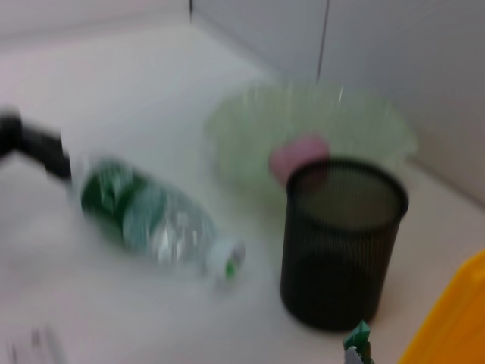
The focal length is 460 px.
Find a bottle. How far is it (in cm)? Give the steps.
Position in the image: (155, 219)
Edges: (139, 251), (171, 185)
Apparent size = √((171 - 139)² + (251 - 185)²) = 73 px
Real size ≈ 6.3 cm
Distance from the camera = focal length × real size / apparent size = 460 × 6.3 / 73 = 39.7 cm
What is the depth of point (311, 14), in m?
0.60
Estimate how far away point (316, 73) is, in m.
0.63
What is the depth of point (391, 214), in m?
0.32
